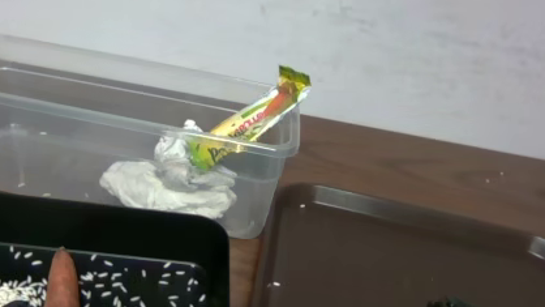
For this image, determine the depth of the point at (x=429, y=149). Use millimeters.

608 mm

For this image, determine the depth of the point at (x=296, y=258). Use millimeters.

360 mm

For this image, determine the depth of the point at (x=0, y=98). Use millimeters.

296 mm

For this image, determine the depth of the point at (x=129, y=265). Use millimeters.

309 mm

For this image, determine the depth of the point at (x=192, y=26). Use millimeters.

577 mm

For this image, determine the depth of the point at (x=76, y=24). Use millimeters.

579 mm

